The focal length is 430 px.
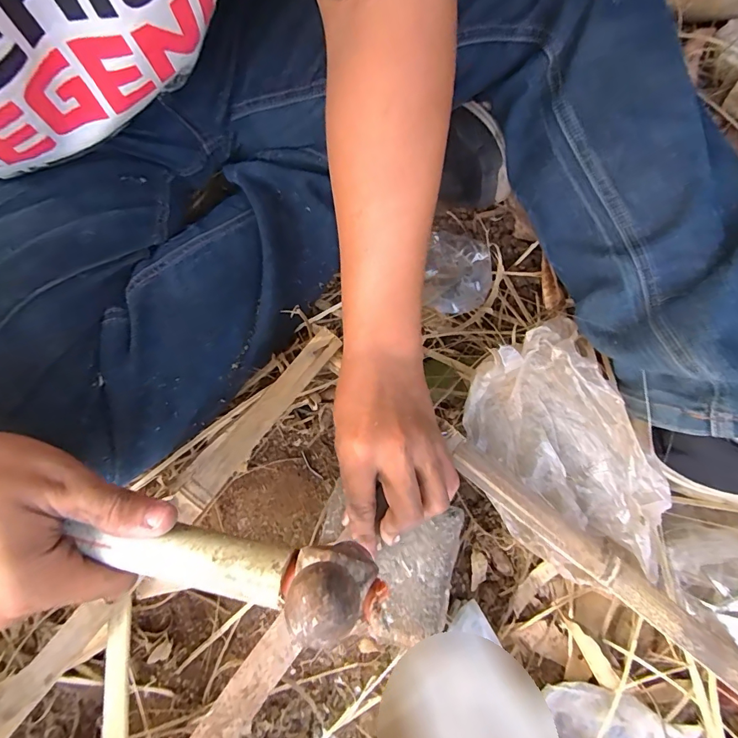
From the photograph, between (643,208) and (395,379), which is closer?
(395,379)

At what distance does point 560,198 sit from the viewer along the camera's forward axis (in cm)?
35.0

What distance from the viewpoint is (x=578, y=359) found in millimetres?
335

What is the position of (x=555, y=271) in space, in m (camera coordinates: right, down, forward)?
(0.178, -0.093, 0.409)

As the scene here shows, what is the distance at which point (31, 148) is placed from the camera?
25.7 centimetres

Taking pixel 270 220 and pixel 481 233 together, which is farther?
pixel 481 233

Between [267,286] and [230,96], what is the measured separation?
172 millimetres

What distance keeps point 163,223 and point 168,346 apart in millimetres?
123

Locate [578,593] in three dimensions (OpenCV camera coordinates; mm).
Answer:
(164, 176, 336)

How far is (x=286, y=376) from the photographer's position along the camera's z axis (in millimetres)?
331

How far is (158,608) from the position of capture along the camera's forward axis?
344 mm

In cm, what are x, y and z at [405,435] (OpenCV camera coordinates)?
(2.3, 4.1, 26.7)

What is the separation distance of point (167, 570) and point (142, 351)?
155mm

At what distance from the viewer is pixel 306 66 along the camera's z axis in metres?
0.37

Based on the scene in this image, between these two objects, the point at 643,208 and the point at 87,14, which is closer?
the point at 87,14

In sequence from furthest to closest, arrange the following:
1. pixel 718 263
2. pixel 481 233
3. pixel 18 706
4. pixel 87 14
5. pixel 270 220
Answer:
pixel 481 233, pixel 270 220, pixel 718 263, pixel 18 706, pixel 87 14

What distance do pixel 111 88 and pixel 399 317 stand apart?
220 millimetres

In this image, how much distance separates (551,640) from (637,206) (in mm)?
340

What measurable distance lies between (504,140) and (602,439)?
0.27 m

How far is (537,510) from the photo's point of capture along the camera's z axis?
31.3 centimetres

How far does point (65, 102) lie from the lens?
0.25m

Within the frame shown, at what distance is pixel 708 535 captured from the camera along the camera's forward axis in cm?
34.1

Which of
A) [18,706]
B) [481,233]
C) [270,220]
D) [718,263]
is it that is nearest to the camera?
[18,706]
